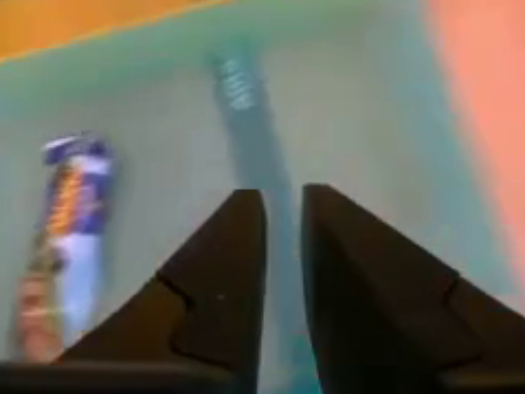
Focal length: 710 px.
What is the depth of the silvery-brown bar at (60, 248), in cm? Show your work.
Physical span ~ 3.2 cm
Opposite edges: (36, 244), (101, 256)
Span in pixels = sqrt((101 - 36)**2 + (256 - 244)**2) = 66 px
Distance = focal length * physical span / span in pixels = 710 * 3.2 / 66 = 34.4 cm
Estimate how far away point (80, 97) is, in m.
0.384
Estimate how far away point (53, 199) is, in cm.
35.4
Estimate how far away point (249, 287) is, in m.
0.074
